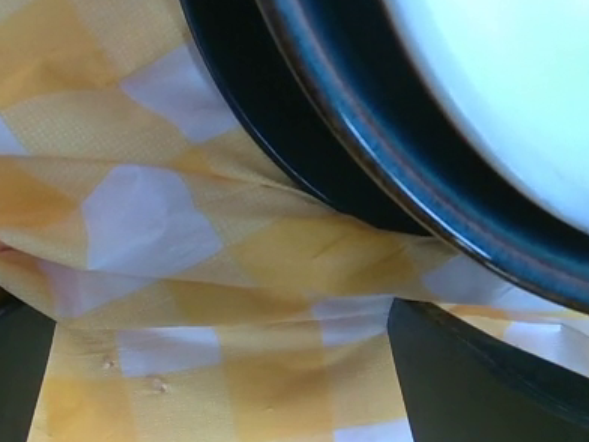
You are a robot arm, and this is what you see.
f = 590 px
[request] How far back from the lens is the spot at pixel (283, 151)?
[reply] Around 132 mm.
[request] Which is the far one, the spot at pixel (137, 158) or the spot at pixel (373, 354)?
[reply] The spot at pixel (373, 354).
[request] Report the depth value at the spot at pixel (24, 424).
[reply] Around 124 mm.
